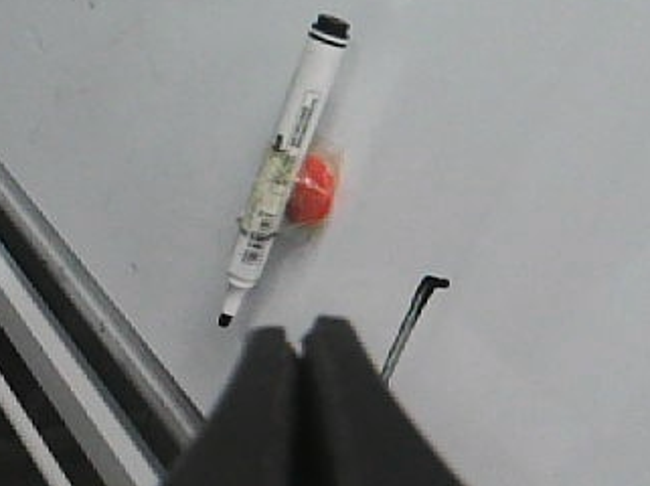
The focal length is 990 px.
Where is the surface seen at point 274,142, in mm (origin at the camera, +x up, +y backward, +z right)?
(39, -387, -20)

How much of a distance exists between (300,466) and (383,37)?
0.299m

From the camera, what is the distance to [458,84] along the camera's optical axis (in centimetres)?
35.3

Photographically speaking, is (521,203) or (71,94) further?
(71,94)

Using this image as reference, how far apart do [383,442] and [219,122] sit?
0.366m

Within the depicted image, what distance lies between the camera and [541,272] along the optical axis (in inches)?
13.10

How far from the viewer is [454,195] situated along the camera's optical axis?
1.168 ft

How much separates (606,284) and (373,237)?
0.097m

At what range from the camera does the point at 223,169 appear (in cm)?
44.3

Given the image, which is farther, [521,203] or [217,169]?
[217,169]

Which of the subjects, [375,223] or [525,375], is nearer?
[525,375]

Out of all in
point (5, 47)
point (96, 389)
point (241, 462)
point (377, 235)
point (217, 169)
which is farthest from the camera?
point (5, 47)

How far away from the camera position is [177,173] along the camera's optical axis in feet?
1.528

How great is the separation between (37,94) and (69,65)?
0.118ft

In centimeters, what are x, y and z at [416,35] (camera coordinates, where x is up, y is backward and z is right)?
(7.7, -36.5, 3.4)

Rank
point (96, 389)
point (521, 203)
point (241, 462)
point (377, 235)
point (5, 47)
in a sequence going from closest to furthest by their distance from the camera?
point (241, 462) < point (521, 203) < point (377, 235) < point (96, 389) < point (5, 47)

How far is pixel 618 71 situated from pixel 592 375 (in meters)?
0.096

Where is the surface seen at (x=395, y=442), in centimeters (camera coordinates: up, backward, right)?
(-1.7, -8.7, 0.6)

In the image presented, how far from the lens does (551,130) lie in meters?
0.327

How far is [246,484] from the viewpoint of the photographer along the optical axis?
8.1 centimetres

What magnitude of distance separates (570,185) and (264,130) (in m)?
0.148

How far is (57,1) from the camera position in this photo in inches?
21.04

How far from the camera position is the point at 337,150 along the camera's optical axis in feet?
1.298
